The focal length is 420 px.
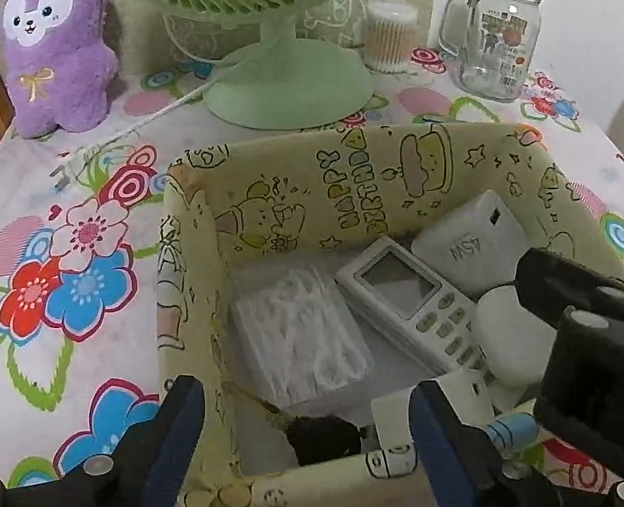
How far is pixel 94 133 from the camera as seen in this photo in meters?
0.378

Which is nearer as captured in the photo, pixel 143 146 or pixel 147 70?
pixel 143 146

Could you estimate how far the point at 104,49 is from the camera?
1.157 feet

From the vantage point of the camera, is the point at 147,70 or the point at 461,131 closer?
the point at 461,131

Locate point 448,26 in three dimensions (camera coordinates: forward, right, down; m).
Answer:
(0.404, 0.155, -0.259)

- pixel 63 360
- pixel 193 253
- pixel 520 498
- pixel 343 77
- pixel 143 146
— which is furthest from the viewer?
pixel 343 77

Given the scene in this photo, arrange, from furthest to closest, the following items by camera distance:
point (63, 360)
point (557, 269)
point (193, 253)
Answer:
point (63, 360)
point (193, 253)
point (557, 269)

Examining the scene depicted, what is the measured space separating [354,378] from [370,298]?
4.4cm

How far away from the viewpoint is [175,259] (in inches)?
6.05

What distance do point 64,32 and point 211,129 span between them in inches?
7.36

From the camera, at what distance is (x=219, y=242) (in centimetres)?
22.8

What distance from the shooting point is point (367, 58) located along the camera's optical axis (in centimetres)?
43.9

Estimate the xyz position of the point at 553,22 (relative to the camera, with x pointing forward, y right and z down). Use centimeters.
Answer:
(47.4, 35.8, -34.9)

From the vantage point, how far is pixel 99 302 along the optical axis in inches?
9.96

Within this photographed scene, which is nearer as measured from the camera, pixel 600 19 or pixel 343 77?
pixel 343 77

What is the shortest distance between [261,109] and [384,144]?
0.653 feet

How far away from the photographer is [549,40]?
0.499 meters

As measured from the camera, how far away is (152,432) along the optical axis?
0.080 metres

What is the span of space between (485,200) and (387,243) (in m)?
0.065

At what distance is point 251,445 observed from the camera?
0.192 m

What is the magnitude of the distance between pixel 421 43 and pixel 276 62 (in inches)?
9.10

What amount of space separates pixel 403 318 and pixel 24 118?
0.423 meters

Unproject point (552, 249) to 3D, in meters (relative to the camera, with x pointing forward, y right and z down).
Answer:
(0.193, 0.126, -0.003)
